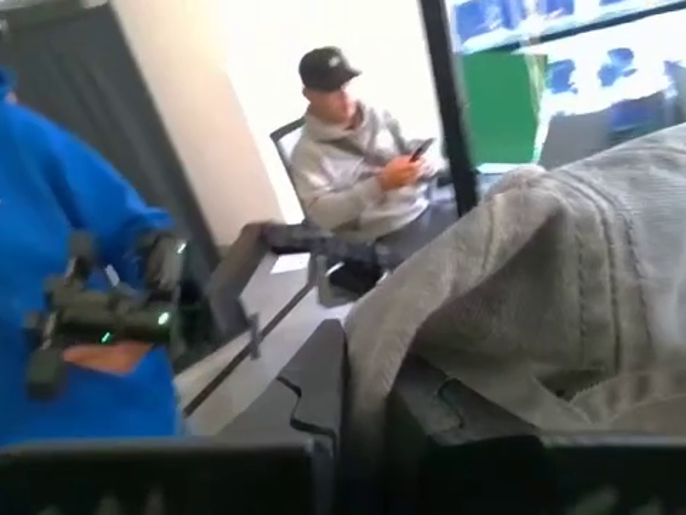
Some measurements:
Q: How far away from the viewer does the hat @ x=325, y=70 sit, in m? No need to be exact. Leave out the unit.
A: 1.61
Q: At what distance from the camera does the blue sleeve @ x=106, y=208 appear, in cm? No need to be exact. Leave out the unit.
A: 71
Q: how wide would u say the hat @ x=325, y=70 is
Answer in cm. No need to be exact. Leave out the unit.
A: 16
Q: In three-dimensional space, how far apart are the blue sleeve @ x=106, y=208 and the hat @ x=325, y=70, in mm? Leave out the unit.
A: 1132
